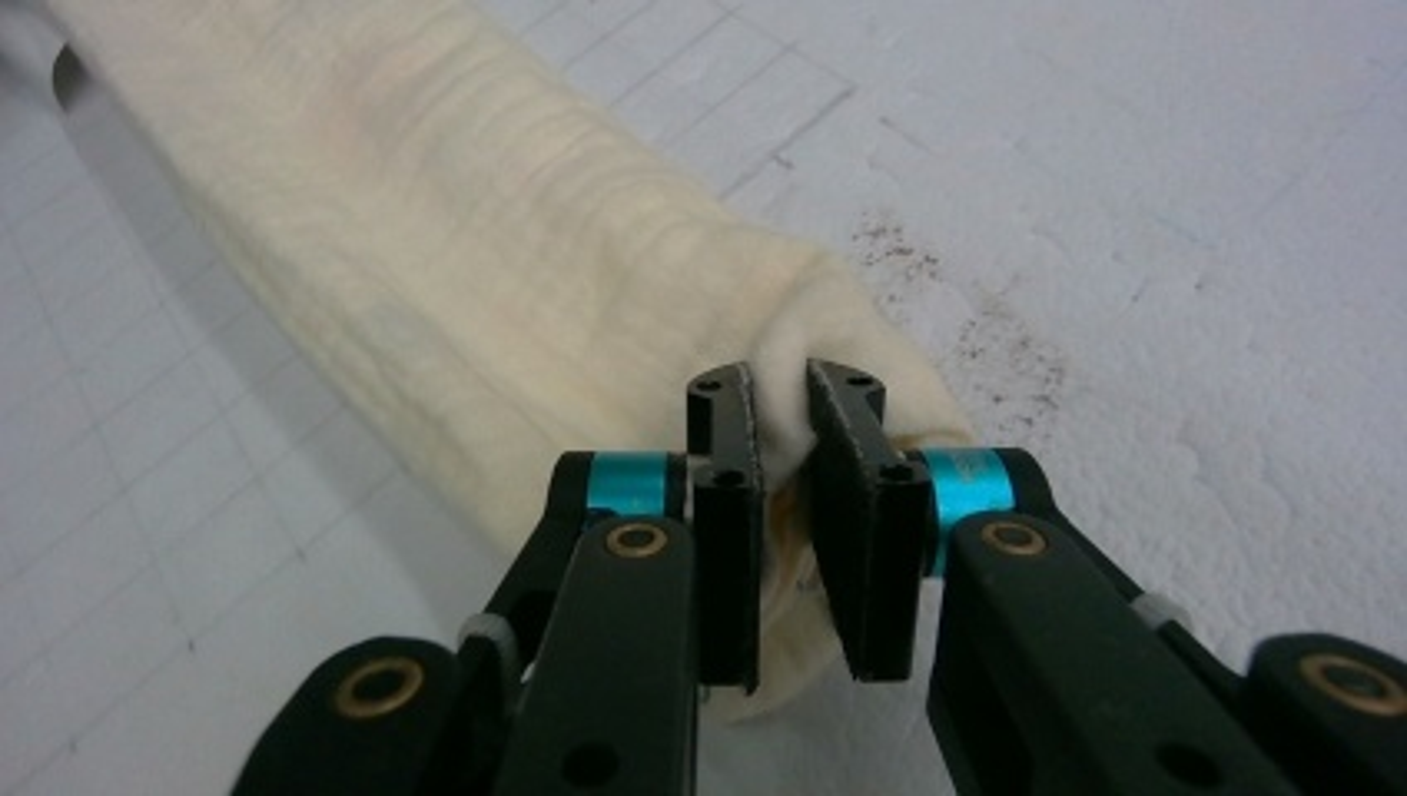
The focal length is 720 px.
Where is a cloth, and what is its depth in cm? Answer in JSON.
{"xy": [433, 250], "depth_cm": 13.6}
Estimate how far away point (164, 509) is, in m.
0.140
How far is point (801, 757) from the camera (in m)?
0.102
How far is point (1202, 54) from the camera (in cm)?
13.9
